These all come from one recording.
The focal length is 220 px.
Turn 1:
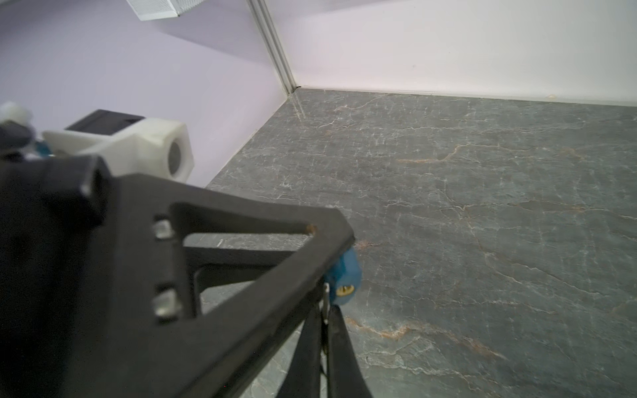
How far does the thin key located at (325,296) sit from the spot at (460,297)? 24.9 centimeters
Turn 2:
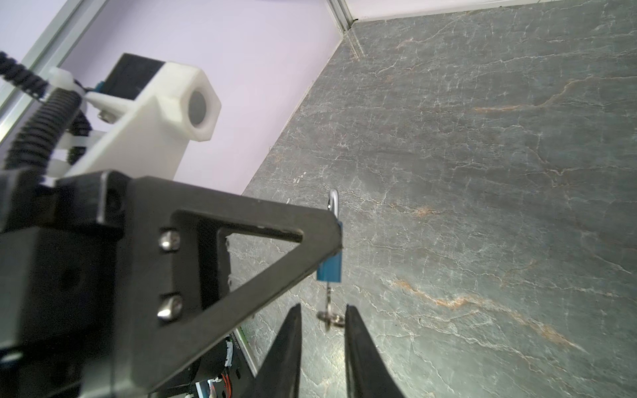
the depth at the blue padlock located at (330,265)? 9.4 centimeters
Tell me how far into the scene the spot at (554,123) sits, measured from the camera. 27.8 centimeters
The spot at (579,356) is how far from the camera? 20.0 centimeters
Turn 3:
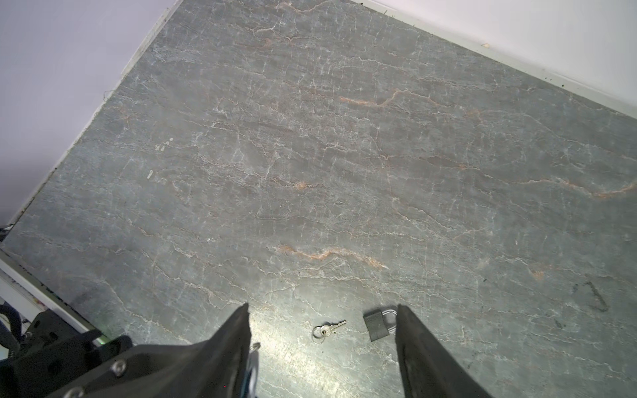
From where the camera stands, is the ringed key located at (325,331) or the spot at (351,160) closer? the ringed key located at (325,331)
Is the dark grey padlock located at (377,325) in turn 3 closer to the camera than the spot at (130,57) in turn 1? yes
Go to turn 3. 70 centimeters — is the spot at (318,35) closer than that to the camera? yes
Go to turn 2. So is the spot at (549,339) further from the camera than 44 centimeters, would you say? no
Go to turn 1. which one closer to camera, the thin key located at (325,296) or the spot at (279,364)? the spot at (279,364)
